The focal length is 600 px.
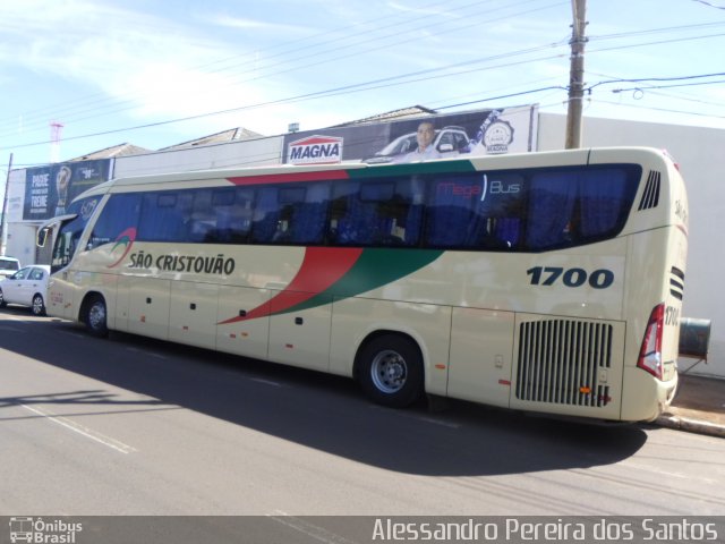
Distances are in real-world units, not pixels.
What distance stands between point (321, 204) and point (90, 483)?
561 cm

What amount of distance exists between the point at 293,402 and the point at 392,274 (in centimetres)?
232

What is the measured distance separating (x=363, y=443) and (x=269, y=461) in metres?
1.27

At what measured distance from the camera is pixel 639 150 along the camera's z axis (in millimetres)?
6980

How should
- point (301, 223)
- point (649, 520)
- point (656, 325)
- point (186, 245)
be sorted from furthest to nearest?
point (186, 245) → point (301, 223) → point (656, 325) → point (649, 520)

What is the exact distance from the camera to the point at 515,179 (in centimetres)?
775

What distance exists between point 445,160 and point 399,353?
9.25 feet

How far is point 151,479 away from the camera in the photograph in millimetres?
5168

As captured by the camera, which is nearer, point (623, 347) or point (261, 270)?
point (623, 347)

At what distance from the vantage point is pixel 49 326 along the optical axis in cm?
1551

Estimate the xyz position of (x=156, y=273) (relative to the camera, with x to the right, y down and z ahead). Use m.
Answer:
(-4.24, 0.04, 12.30)

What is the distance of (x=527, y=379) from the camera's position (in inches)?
291

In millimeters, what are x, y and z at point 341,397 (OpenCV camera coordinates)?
(-324, 1934, 9227)

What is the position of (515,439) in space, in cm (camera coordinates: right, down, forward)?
(192, 209, 747)

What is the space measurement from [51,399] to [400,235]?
5178 mm

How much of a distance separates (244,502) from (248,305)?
19.6ft

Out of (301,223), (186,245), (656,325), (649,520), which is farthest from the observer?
(186,245)

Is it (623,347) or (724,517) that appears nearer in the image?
(724,517)

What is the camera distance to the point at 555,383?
7.18 meters

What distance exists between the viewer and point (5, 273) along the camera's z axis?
874 inches

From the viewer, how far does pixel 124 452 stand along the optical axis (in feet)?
19.3

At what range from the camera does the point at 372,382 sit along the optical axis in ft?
28.9

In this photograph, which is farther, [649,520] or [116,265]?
[116,265]
